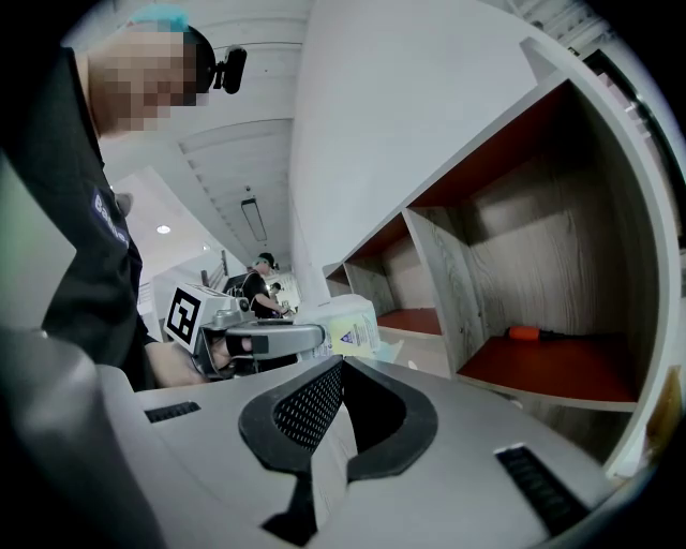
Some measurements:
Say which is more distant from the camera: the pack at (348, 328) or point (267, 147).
point (267, 147)

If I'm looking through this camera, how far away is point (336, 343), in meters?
0.162 m

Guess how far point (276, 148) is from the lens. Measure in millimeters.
1456 mm

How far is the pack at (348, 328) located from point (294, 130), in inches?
71.5 in

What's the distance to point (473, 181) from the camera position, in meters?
0.178 m

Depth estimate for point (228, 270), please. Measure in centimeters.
511.2 cm

